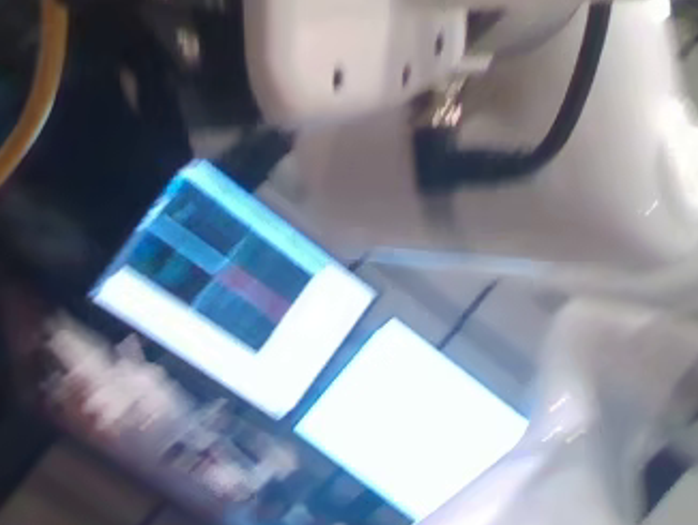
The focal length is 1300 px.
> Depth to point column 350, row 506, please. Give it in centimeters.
258
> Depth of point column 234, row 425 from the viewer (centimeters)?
243
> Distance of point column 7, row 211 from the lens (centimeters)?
248
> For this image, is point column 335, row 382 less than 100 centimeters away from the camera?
nope
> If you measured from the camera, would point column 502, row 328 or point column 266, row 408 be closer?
point column 266, row 408
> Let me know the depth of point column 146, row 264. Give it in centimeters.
248
